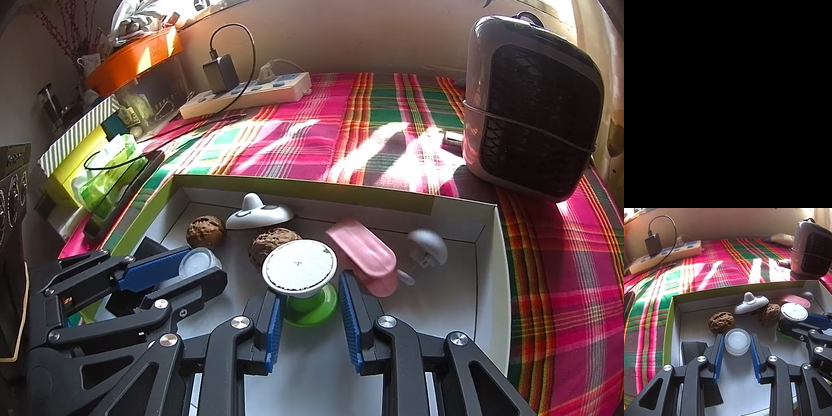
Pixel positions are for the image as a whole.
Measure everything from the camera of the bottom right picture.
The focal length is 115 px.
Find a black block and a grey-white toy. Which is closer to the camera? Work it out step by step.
Black block: pixel (692, 348), depth ≈ 10.1 cm
Grey-white toy: pixel (751, 304), depth ≈ 13.0 cm
Compare the depths: 10.1 < 13.0
Closer: black block
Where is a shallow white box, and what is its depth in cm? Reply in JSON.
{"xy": [677, 311], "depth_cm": 13.7}
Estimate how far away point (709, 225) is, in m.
0.362
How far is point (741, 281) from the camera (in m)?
0.206
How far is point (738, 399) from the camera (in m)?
0.088
